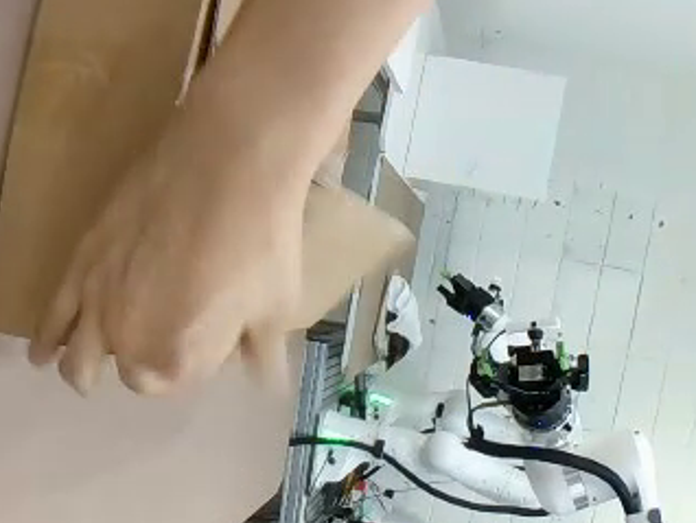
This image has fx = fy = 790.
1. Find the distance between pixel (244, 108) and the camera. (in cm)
32.3 cm
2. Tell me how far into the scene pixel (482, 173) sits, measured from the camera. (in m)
2.220 m
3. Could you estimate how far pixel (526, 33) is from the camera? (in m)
3.057 m
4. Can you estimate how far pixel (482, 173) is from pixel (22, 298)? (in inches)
75.8 in
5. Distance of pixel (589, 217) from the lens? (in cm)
316.4 cm
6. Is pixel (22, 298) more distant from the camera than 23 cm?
Yep
